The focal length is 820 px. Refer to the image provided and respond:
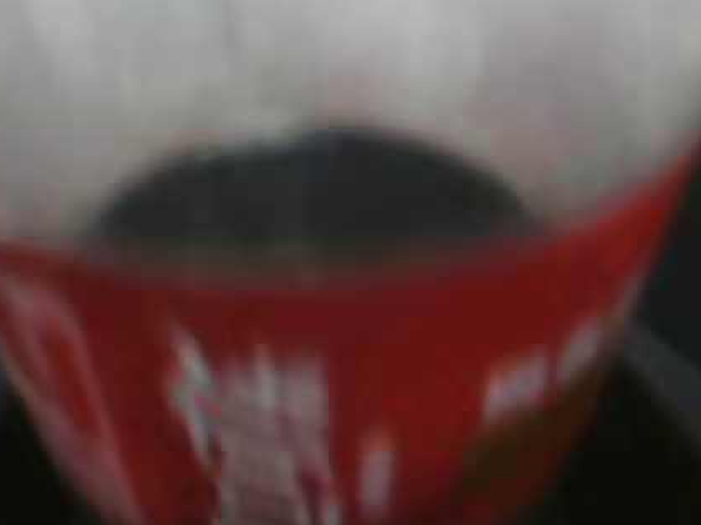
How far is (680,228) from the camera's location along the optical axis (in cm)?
22.4

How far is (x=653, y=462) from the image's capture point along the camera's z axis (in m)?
0.087

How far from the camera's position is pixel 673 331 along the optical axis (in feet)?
0.671

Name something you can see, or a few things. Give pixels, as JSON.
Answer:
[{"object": "bottle", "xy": [329, 410]}]

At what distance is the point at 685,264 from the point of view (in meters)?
0.217

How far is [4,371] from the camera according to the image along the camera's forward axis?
0.095 m

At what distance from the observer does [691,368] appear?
9.5cm

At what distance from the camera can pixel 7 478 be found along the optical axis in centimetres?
9.2

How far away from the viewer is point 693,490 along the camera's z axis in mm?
78
